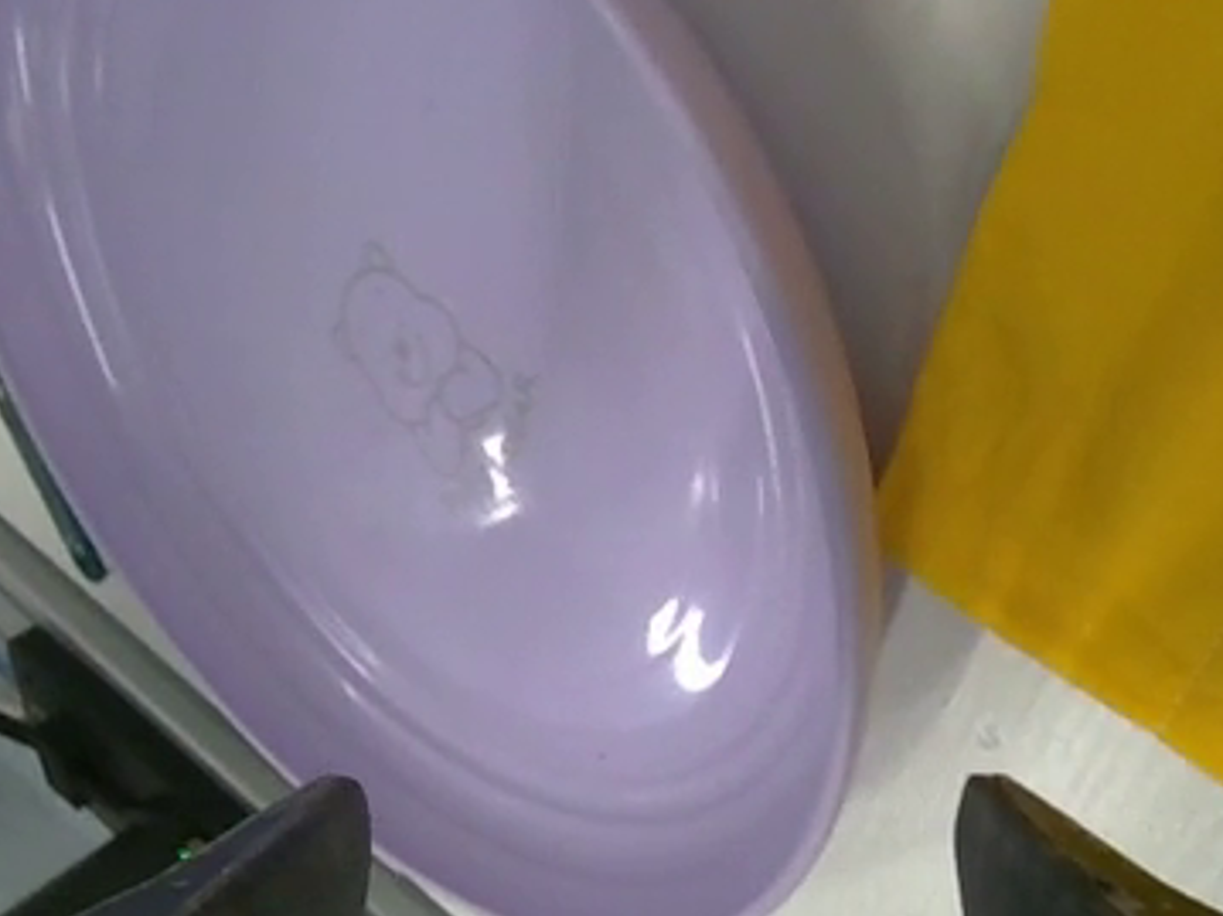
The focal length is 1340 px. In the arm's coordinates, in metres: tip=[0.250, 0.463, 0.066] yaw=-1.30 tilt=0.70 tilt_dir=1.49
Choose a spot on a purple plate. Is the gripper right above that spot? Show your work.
Purple plate: at (396, 291)
Spot straight below the gripper: (882, 593)
Error right in the image ~ -0.091 m
Error up in the image ~ 0.018 m
Image right, in the arm's axes = (cos(yaw), sin(yaw)) = (cos(-1.30), sin(-1.30)) = (0.267, -0.964)
Image up, in the arm's axes = (-sin(yaw), cos(yaw)) = (0.964, 0.267)
Move = error right * image right + error up * image up = -0.091 * (0.267, -0.964) + 0.018 * (0.964, 0.267) = (-0.007, 0.093) m
Goal = tip + move = (0.250, 0.463) + (-0.007, 0.093) = (0.243, 0.556) m
Distance to move = sqrt((-0.007)**2 + 0.093**2) = 0.093 m
Lined up (within 0.02 m)? 0.093 >= 0.02, so no
